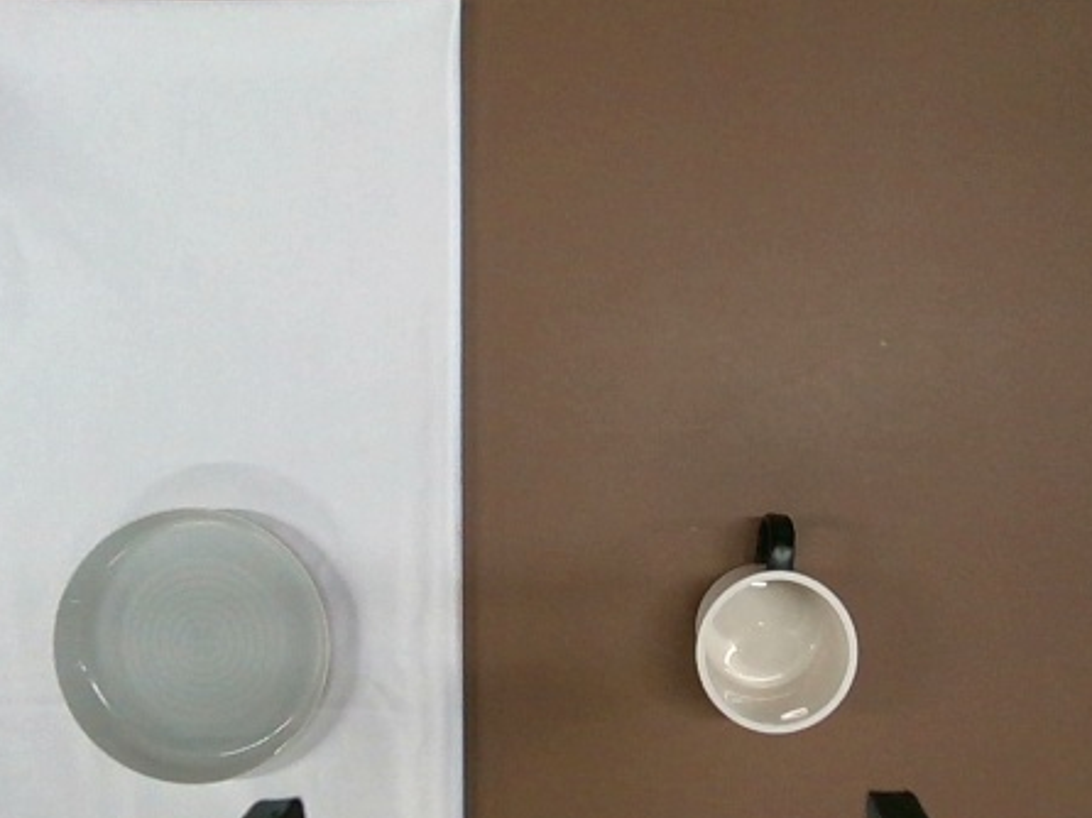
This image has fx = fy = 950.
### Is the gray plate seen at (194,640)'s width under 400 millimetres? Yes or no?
yes

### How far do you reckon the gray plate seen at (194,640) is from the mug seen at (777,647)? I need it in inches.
15.4

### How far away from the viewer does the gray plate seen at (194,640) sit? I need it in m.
0.634

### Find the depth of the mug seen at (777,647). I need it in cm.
63.4

